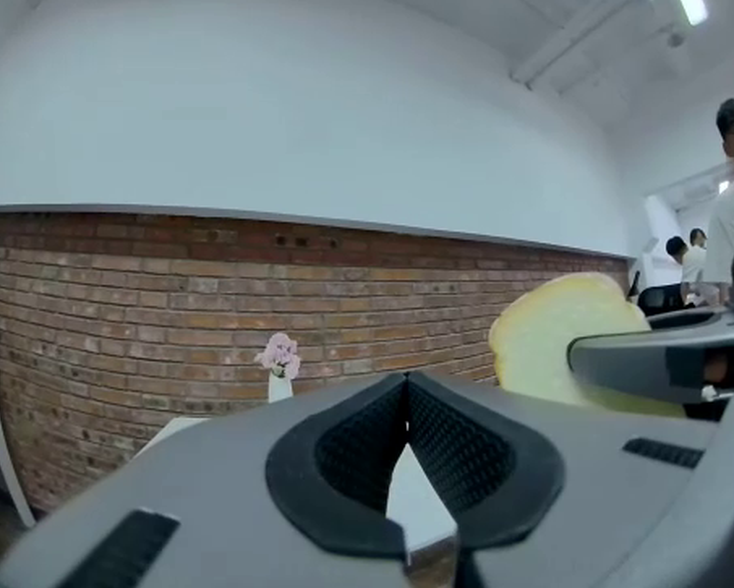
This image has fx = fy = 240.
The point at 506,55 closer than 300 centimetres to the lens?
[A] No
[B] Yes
[B] Yes
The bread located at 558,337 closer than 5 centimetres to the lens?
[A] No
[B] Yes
[A] No
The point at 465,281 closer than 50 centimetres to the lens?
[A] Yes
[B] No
[B] No
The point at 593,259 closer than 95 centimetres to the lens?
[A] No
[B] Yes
[A] No
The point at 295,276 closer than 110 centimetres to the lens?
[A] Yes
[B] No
[A] Yes
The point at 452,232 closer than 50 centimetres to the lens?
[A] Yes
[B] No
[B] No
